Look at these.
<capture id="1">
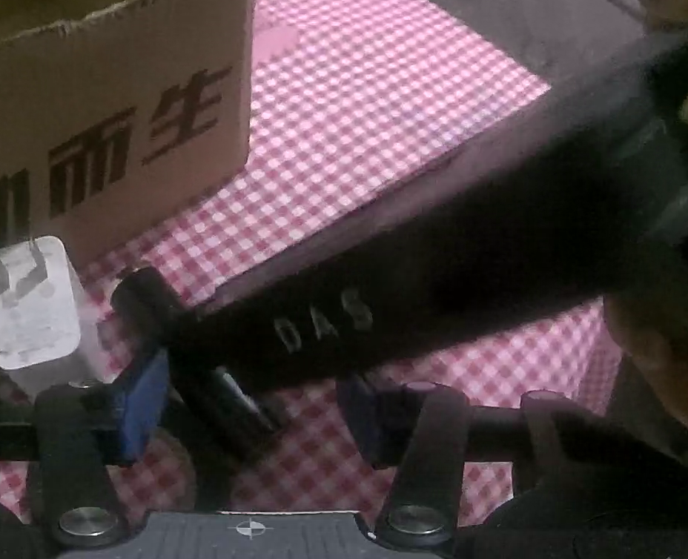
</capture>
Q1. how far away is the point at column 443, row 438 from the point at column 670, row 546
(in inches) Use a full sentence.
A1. From the point at column 670, row 546 to the point at column 443, row 438 it is 1.7 inches.

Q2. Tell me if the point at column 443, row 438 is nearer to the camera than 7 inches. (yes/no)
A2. Yes

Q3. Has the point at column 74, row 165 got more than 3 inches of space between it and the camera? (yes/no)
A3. Yes

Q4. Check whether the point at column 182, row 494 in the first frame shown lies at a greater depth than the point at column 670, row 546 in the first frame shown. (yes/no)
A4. Yes

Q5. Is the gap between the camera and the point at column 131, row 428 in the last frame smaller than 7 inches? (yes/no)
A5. Yes

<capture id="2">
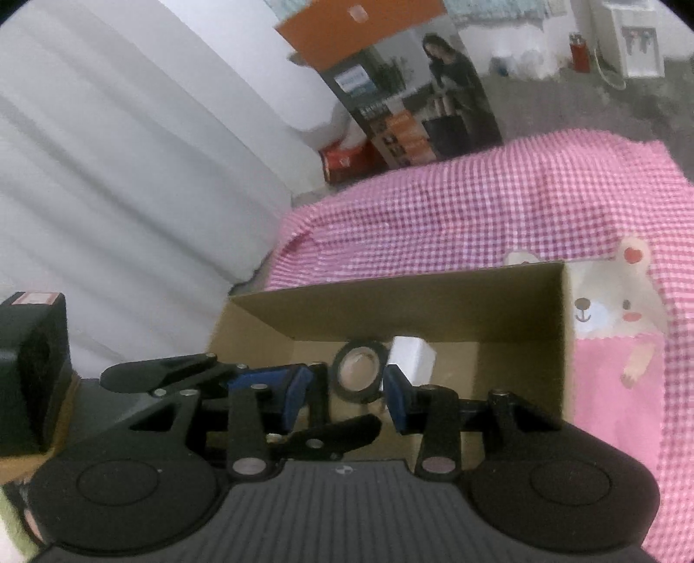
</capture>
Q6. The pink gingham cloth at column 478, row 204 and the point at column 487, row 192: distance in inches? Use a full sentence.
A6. Measured in 3D, the distance from the pink gingham cloth at column 478, row 204 to the point at column 487, row 192 is 0.7 inches.

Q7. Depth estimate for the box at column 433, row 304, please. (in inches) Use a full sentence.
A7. From the viewpoint of this photo, the box at column 433, row 304 is 8.9 inches away.

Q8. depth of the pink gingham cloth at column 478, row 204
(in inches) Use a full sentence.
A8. The pink gingham cloth at column 478, row 204 lies at roughly 12.7 inches from the camera.

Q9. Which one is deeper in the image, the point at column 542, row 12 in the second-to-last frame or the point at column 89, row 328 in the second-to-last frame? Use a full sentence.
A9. Of the point at column 89, row 328 in the second-to-last frame and the point at column 542, row 12 in the second-to-last frame, the camera is farther from the point at column 542, row 12 in the second-to-last frame.

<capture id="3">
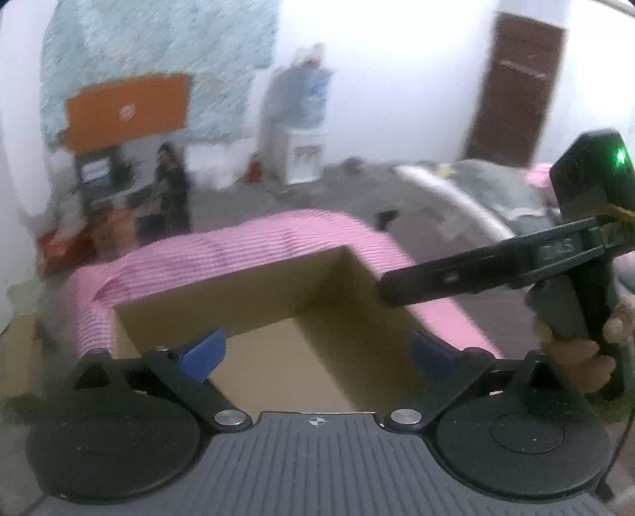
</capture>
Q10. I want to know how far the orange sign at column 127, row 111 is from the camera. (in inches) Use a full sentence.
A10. The estimated depth of the orange sign at column 127, row 111 from the camera is 28.1 inches.

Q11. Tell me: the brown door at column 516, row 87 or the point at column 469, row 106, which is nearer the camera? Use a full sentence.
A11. Of the brown door at column 516, row 87 and the point at column 469, row 106, the shallower in depth is the brown door at column 516, row 87.

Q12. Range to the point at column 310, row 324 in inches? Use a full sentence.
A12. The depth of the point at column 310, row 324 is 16.4 inches.

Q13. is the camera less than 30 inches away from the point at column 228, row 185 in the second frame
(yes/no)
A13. No

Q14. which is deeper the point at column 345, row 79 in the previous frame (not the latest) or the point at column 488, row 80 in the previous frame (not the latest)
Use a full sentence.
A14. Between the point at column 345, row 79 in the previous frame (not the latest) and the point at column 488, row 80 in the previous frame (not the latest), the one lying at greater depth is the point at column 488, row 80 in the previous frame (not the latest).

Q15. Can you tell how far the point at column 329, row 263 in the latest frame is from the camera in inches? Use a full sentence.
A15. The z-distance from the camera to the point at column 329, row 263 in the latest frame is 15.4 inches.

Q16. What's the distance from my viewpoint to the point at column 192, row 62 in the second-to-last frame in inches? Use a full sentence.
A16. Measured from the camera, the point at column 192, row 62 in the second-to-last frame is 34.5 inches away.

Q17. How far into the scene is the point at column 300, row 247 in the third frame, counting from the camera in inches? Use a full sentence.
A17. Measured from the camera, the point at column 300, row 247 in the third frame is 21.1 inches away.

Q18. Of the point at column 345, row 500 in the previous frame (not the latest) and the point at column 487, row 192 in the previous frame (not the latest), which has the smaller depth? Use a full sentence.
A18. Measured from the camera, the closer of the point at column 345, row 500 in the previous frame (not the latest) and the point at column 487, row 192 in the previous frame (not the latest) is the point at column 345, row 500 in the previous frame (not the latest).

